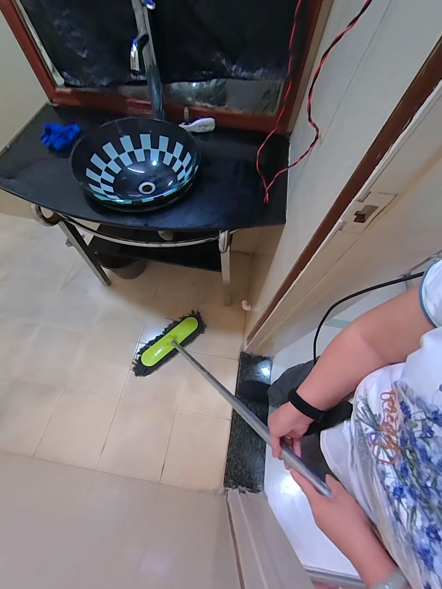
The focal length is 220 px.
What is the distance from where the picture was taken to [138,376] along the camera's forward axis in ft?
3.879

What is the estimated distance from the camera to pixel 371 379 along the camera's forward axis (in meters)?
0.308

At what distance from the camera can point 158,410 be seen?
3.649 ft

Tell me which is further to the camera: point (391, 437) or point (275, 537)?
point (275, 537)

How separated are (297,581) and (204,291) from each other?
1137mm

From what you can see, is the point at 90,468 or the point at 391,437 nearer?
the point at 391,437

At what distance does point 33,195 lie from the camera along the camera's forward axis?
0.661 metres

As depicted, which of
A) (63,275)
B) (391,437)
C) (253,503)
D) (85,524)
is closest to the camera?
(391,437)

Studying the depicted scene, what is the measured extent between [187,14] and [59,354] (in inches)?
60.13

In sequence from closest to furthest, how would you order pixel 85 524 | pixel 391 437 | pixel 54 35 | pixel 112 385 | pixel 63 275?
pixel 391 437 < pixel 54 35 < pixel 85 524 < pixel 112 385 < pixel 63 275

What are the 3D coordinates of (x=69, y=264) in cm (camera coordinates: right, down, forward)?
(-102.0, -20.4, 145.5)

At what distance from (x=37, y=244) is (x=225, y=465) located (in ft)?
5.928

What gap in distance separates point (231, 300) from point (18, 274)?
55.35 inches

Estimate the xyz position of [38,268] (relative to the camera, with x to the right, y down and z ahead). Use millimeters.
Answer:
(-1221, -176, 1438)

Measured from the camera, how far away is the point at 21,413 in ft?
3.610

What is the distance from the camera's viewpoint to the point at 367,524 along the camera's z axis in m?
0.287

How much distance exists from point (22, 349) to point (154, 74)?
4.889 feet

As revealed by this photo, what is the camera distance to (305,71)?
65.7 centimetres

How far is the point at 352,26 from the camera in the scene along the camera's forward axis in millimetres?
299

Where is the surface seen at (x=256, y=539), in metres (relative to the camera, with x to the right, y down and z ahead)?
(0.102, 0.703, 0.618)

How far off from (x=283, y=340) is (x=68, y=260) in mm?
1474

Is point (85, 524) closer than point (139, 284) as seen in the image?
Yes

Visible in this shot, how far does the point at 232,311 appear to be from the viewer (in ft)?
4.543
